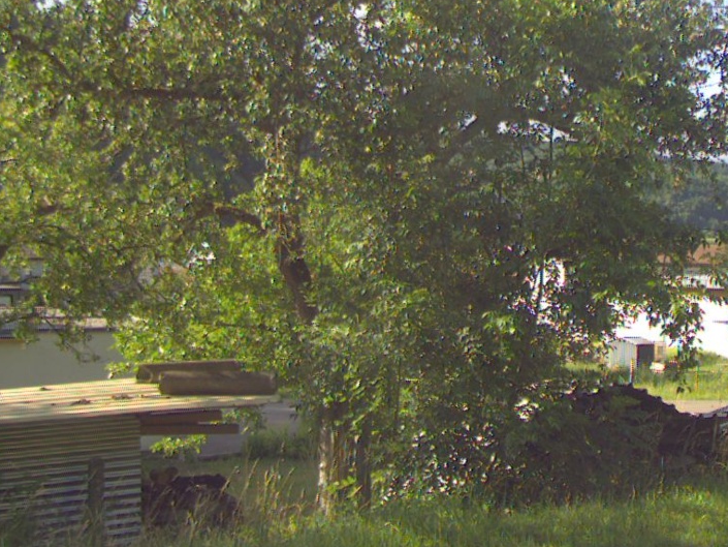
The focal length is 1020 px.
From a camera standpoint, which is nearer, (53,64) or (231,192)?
(53,64)

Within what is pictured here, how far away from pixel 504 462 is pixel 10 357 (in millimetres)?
10511

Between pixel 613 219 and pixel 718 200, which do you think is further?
pixel 718 200

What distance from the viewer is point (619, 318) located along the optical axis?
8165 millimetres

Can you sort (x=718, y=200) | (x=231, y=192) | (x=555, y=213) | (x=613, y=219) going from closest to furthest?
(x=613, y=219) → (x=555, y=213) → (x=231, y=192) → (x=718, y=200)

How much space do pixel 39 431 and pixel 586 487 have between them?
14.8ft

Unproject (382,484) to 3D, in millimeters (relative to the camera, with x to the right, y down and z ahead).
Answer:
(165, 1723, 8598)

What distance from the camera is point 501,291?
8.89 m

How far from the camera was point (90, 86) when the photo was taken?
9.22 meters

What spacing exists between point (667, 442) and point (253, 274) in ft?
17.1

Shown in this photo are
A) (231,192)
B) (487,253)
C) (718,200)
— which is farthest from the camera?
(718,200)

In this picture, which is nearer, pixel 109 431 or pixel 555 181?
pixel 109 431

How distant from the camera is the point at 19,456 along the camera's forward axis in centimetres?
790

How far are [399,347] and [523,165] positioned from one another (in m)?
2.21

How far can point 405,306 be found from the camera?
8802 millimetres

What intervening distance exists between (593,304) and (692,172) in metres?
5.44

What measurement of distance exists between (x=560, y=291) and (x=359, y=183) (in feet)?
6.25

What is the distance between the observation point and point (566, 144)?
7.91 m

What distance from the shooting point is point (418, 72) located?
28.9ft

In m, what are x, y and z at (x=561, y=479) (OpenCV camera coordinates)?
(1.67, 1.67, 8.48)

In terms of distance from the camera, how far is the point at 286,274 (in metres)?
11.8

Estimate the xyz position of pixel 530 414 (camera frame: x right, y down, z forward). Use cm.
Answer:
(138, 111, 830)

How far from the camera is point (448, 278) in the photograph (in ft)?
32.4
